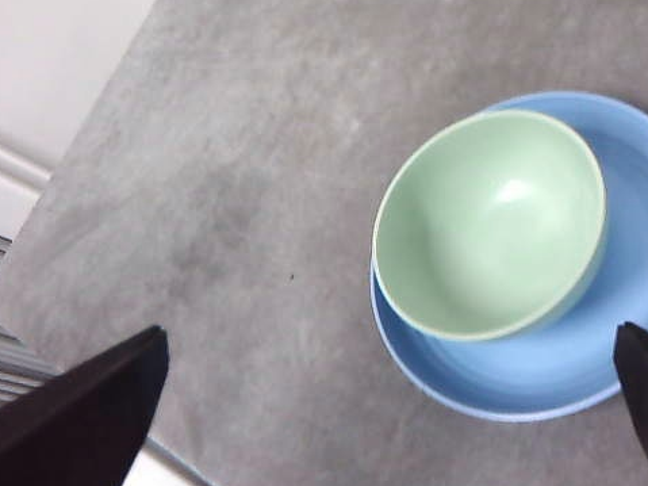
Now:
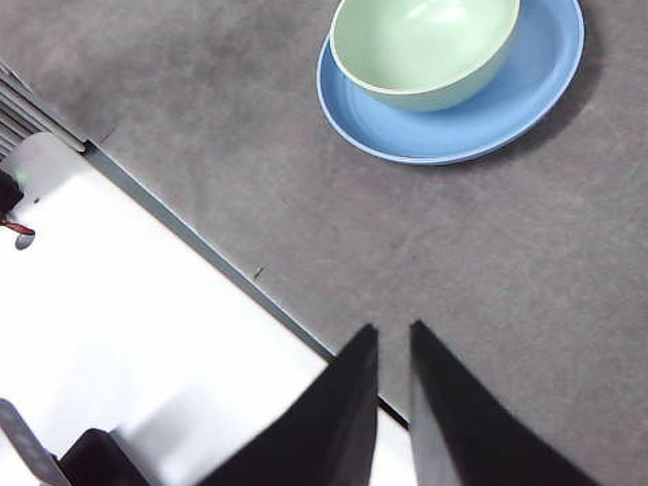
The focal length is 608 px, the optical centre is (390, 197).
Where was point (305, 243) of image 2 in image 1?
[300, 457]
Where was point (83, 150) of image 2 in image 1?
hidden
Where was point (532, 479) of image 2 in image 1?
on the gripper
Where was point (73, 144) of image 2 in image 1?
hidden
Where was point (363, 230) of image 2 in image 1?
[353, 426]
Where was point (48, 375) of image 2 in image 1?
out of view
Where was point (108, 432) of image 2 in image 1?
out of view
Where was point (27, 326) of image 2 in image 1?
out of view
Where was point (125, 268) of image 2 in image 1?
out of view
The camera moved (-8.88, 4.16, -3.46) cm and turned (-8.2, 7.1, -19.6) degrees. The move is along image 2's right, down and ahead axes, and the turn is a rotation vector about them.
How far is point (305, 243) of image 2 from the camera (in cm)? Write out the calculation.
Same point in image 1: (300, 457)
Lens distortion: small
With the camera's turn undone = (300, 457) rotated by (8.2, -7.1, 19.6) degrees = (161, 311)
Disparity in x = 161 - 305 = -144 px
Pixels from centre = 161 - 390 = -229 px
Depth = (focal length * move right - pixels from centre * move ahead) / disparity = (608 * (-8.88) - (-229) * (-3.46)) / (-144) = (-5399.04 - 792.34) / (-144) = -6191.38 / (-144) = 43.0 cm
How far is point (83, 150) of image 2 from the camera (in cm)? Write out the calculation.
Same point in image 1: hidden, so can't triangulate
Estimated depth: about 55.1 cm
